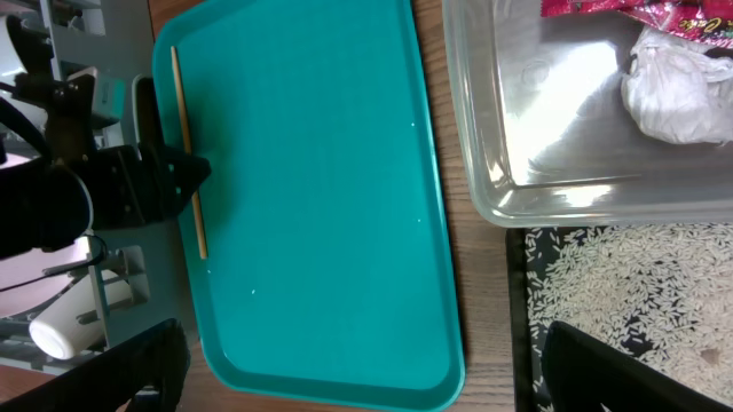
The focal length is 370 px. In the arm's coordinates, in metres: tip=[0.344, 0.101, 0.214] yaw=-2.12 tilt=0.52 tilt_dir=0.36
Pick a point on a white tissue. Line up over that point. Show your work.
White tissue: at (678, 84)
Where the gripper would land: (478, 218)
Error right in the picture ≈ 0.109 m
Error up in the picture ≈ 0.089 m
Picture right, in the arm's axes = (cos(yaw), sin(yaw)) = (cos(-2.12), sin(-2.12)) = (-0.522, -0.853)
Picture up, in the arm's axes = (-sin(yaw), cos(yaw)) = (0.853, -0.522)
Move = error right * picture right + error up * picture up = 0.109 * (-0.522, -0.853) + 0.089 * (0.853, -0.522) = (0.019, -0.139) m
Goal = tip + move = (0.344, 0.101) + (0.019, -0.139) = (0.363, -0.038) m
Distance to move = sqrt(0.019^2 + (-0.139)^2) = 0.140 m
Lined up before moving (within 0.02 m)? 0.140 >= 0.02, so no
